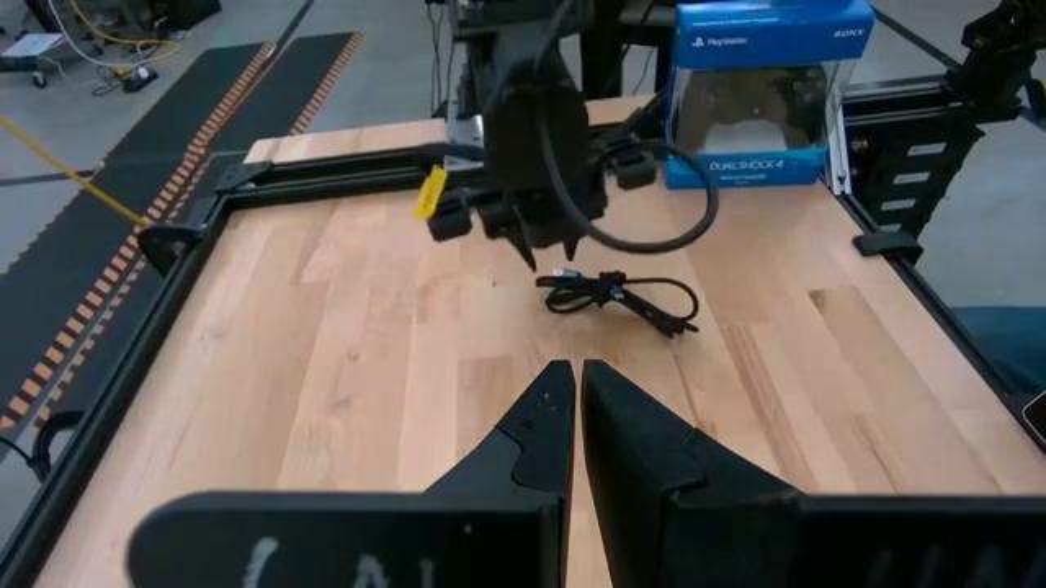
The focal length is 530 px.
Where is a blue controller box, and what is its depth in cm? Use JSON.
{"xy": [764, 54], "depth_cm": 50.5}
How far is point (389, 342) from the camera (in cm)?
49.8
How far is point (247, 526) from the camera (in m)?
0.035
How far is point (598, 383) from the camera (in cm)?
9.3
